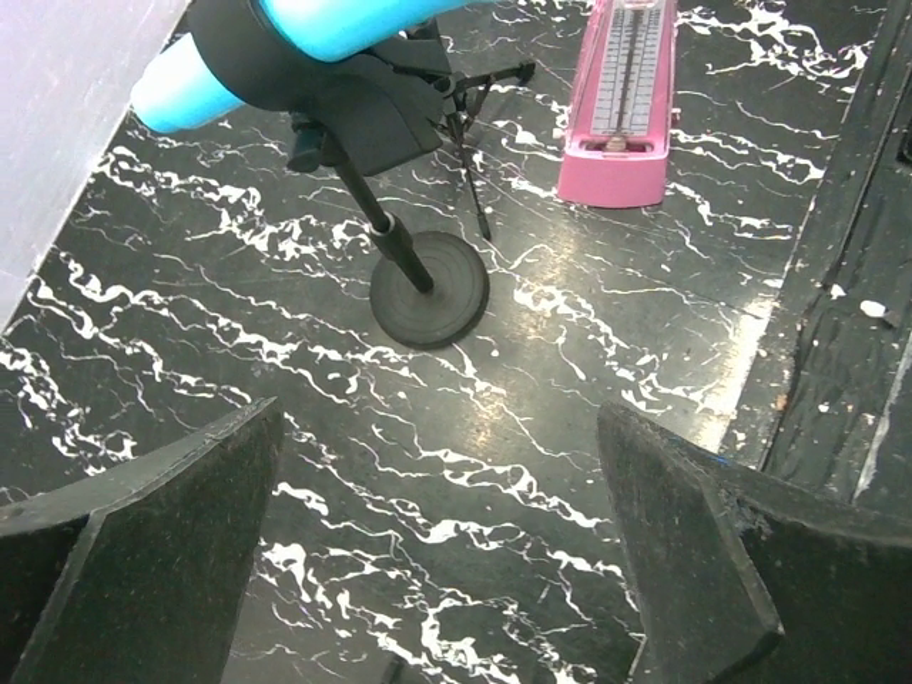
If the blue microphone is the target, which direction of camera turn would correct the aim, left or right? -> left
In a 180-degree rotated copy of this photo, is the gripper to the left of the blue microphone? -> yes
